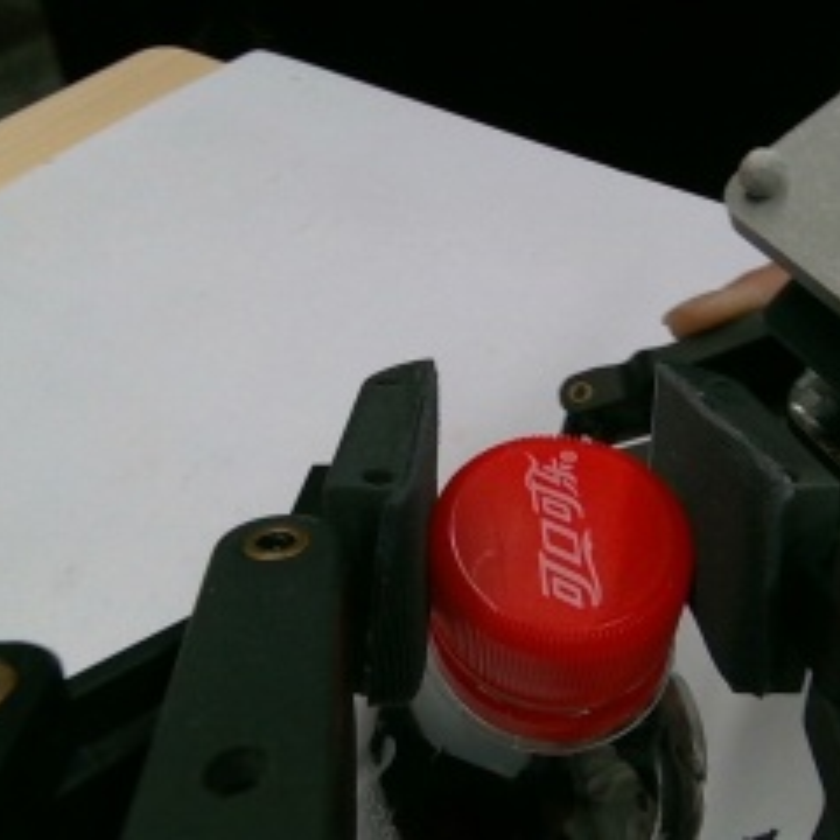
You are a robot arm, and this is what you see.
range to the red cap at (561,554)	9.1 centimeters
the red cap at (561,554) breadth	3.0 centimeters
